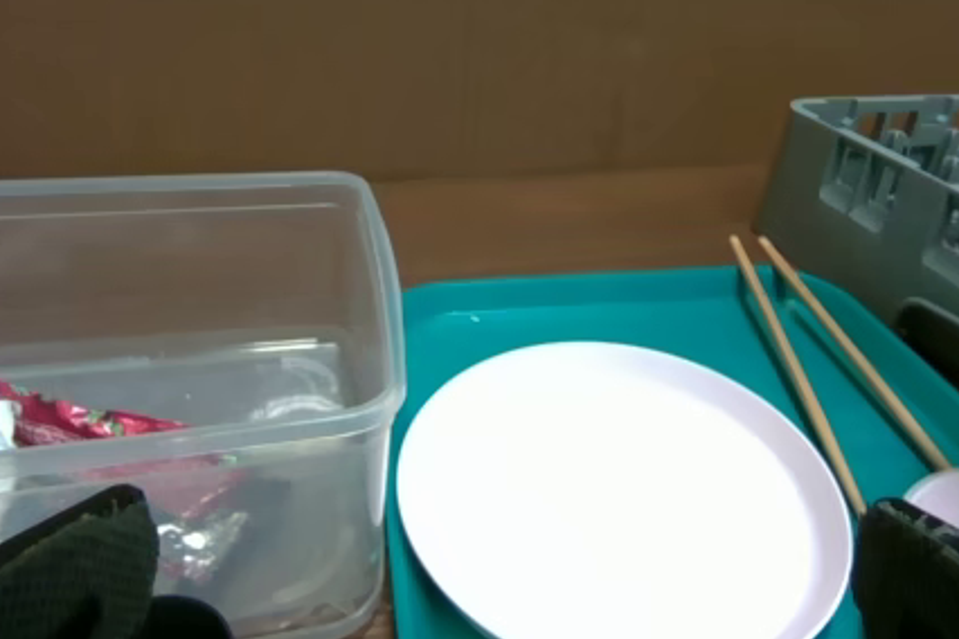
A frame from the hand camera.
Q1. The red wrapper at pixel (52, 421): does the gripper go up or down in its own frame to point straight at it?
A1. down

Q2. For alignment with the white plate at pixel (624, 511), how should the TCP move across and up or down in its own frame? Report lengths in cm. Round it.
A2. 5 to the right and 16 down

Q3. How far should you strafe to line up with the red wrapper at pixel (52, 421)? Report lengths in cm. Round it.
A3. 17 to the left

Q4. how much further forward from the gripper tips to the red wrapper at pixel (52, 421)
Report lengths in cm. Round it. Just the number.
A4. 15

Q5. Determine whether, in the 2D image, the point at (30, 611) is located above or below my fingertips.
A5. Below

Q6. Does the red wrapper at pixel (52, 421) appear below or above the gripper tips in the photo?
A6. Above

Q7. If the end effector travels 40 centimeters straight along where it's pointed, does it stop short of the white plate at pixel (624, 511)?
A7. No

